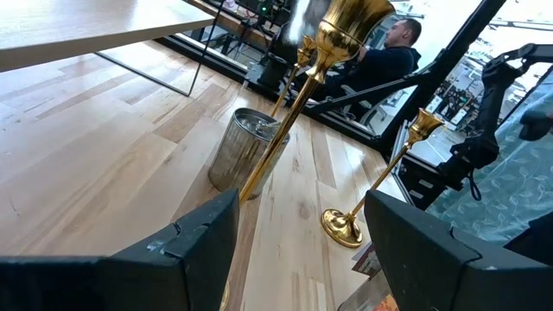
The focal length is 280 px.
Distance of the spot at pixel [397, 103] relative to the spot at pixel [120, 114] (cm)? 66.9
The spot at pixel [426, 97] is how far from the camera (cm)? 71.7
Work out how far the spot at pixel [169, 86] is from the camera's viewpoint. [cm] 52.5
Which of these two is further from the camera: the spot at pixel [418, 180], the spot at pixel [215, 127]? spot at pixel [418, 180]
